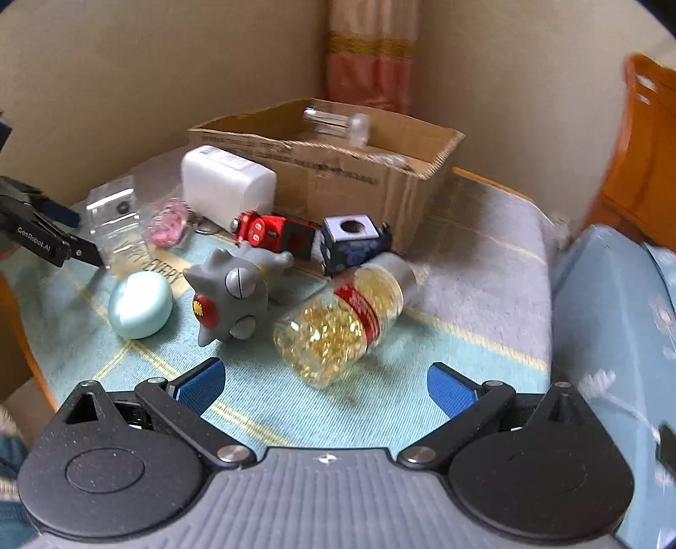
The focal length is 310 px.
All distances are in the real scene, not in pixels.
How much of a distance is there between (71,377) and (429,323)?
26.2 centimetres

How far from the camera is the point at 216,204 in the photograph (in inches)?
10.14

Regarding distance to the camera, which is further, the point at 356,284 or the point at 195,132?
the point at 195,132

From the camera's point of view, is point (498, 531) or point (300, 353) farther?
point (300, 353)

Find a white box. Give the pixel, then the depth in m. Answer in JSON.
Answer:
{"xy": [228, 184], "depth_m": 0.238}

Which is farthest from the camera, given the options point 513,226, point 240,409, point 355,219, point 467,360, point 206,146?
point 513,226

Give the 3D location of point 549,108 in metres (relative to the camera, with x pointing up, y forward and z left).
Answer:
(0.591, 0.701, -0.728)

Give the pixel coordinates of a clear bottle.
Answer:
(338,120)

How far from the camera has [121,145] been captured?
15.76 inches

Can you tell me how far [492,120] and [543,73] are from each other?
0.272m

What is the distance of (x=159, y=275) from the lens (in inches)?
8.28

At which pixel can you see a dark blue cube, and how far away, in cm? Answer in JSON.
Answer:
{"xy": [353, 239], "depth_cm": 20.5}

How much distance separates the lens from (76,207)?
31.8 centimetres

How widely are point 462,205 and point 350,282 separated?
25.7 centimetres

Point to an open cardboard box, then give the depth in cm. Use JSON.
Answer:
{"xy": [330, 169], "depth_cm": 24.5}

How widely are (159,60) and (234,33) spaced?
0.188m

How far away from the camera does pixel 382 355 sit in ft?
0.650

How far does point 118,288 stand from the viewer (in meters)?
0.197

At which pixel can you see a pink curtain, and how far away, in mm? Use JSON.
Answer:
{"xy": [368, 55], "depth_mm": 638}

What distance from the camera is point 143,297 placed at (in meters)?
0.190

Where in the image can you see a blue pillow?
(613,317)

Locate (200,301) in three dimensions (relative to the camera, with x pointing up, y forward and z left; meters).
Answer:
(-0.006, 0.163, 0.069)

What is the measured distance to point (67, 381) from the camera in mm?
156
